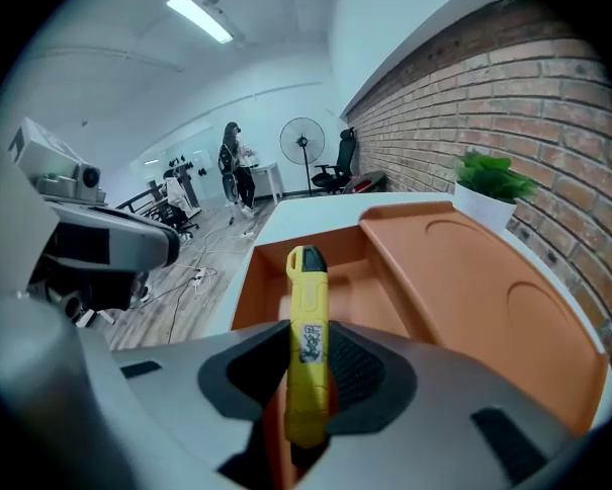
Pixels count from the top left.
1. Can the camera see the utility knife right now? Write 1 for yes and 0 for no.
1
